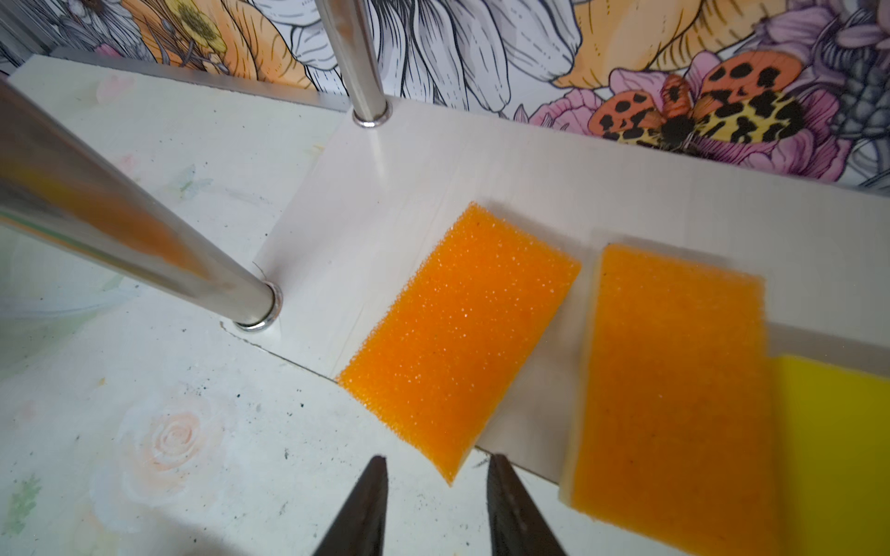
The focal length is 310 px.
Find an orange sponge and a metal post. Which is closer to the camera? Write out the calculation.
Orange sponge: at (431, 371), depth ≈ 14.4 cm
Metal post: at (69, 199), depth ≈ 9.4 cm
Comparison: 9.4 < 14.4
Answer: metal post
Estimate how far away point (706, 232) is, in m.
0.180
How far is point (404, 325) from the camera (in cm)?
15.3
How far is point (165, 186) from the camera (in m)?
0.327
